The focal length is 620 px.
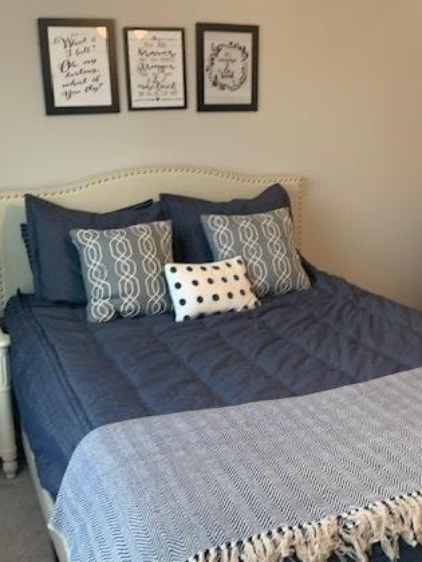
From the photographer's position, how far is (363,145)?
11.1 ft

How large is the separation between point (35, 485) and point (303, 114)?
2.17 m

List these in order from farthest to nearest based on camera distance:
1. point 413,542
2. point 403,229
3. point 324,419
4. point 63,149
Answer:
point 403,229 > point 63,149 > point 324,419 > point 413,542

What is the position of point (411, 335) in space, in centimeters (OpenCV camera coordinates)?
(70, 19, 216)

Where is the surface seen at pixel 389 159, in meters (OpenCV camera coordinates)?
(1.01, -0.69, 3.47)

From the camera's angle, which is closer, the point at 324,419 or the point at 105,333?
the point at 324,419

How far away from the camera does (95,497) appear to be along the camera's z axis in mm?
1367

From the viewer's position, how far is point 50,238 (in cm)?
253

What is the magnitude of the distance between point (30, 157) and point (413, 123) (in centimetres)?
212

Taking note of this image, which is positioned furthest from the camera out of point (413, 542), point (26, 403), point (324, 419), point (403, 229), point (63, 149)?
point (403, 229)

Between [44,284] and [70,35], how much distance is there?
1087 mm

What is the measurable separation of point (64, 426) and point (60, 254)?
1.00 meters

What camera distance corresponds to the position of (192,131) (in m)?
2.99

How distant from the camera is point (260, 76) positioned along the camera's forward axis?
306 centimetres

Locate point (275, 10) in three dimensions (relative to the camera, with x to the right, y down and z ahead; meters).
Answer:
(0.32, -1.34, 3.00)

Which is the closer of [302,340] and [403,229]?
[302,340]

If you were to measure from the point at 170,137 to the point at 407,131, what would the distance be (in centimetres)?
142

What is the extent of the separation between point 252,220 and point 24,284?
105 cm

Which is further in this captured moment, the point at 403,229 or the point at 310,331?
the point at 403,229

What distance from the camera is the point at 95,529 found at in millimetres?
1332

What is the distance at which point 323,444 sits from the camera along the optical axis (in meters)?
1.47

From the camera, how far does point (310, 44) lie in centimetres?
311

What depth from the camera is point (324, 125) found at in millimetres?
3260
